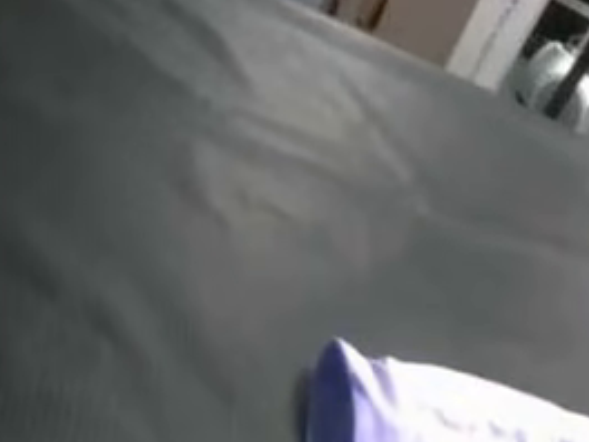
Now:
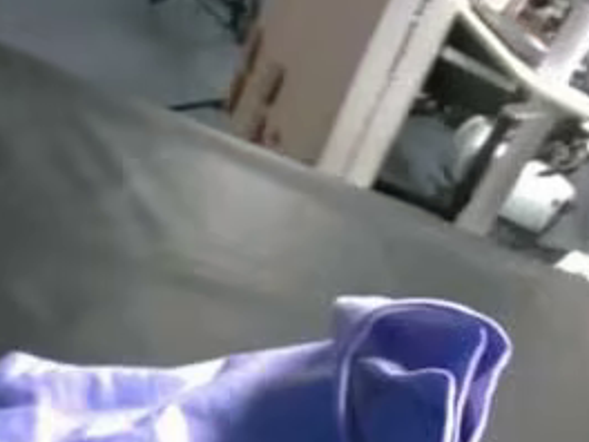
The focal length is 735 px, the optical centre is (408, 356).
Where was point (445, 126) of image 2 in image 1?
[525, 52]
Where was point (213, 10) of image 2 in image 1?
out of view
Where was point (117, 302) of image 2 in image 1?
[399, 246]
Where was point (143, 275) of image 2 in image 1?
[411, 217]
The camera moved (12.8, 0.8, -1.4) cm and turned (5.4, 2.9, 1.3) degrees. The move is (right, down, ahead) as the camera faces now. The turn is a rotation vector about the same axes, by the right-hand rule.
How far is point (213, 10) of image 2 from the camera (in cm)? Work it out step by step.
In image 1: out of view, so can't triangulate
Estimated depth ≈ 330.4 cm
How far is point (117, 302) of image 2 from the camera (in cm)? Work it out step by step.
In image 1: (399, 246)
Lens distortion: small
Without the rotation = (399, 246) rotated by (-5.4, -2.9, -1.3) degrees = (360, 317)
Disparity in x = 360 − 117 = 243 px
Pixels from centre = 360 − 408 = -48 px
Depth = (focal length × move right − pixels from centre × move ahead) / disparity = (735 × 12.8 − (-48) × (-1.4)) / 243 = (9408 − 67.2) / 243 = 9340.8 / 243 = 38.4 cm
